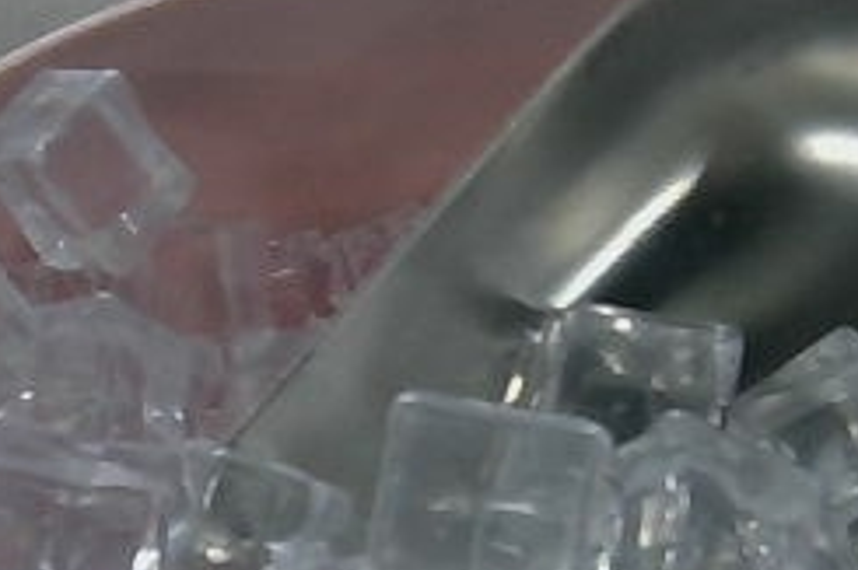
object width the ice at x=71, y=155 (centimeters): 2.5
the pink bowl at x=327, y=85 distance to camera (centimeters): 26.5
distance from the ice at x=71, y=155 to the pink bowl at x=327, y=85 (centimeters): 4.8
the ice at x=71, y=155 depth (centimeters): 24.0
